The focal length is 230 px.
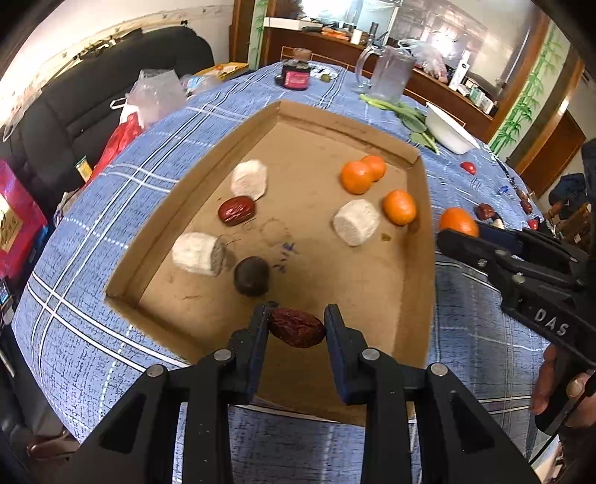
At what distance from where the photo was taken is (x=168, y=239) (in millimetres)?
161

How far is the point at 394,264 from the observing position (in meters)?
0.195

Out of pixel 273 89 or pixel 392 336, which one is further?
pixel 273 89

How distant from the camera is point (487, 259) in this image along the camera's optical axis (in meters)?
0.098

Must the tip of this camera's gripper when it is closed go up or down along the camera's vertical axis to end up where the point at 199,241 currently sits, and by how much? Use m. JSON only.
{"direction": "up", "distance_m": 0.041}

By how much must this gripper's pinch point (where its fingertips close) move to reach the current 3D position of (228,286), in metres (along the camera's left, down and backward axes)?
(0.049, -0.009, -0.028)

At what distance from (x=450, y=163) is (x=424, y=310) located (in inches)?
12.12

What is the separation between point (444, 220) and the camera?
13.6cm

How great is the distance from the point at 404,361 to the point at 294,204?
0.532 ft

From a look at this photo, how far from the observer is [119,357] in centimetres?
11.1

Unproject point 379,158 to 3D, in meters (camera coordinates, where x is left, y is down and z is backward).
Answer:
(-0.094, -0.106, -0.235)

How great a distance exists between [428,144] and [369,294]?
0.358m

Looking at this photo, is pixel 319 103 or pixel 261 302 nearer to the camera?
pixel 261 302

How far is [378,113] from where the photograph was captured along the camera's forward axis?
0.382m

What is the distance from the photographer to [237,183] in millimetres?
182

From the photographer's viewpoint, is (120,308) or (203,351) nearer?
(120,308)

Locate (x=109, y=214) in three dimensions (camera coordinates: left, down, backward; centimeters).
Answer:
(18.0, -3.5, -16.3)

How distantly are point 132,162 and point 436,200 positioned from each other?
382mm

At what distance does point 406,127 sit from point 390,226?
12.10 inches

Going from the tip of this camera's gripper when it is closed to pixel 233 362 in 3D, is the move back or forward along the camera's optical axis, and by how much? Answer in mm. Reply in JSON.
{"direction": "back", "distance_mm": 56}

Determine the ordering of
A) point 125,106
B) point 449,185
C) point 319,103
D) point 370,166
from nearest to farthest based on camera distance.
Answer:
point 370,166 < point 449,185 < point 319,103 < point 125,106

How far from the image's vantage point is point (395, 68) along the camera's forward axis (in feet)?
1.088

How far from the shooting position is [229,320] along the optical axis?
0.147m

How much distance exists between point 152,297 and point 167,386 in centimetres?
10.5

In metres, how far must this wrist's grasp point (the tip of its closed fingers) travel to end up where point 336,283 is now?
0.054

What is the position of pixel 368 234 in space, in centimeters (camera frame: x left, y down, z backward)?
(-5.7, -1.3, -17.8)

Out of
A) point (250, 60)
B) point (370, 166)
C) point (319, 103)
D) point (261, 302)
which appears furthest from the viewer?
point (250, 60)
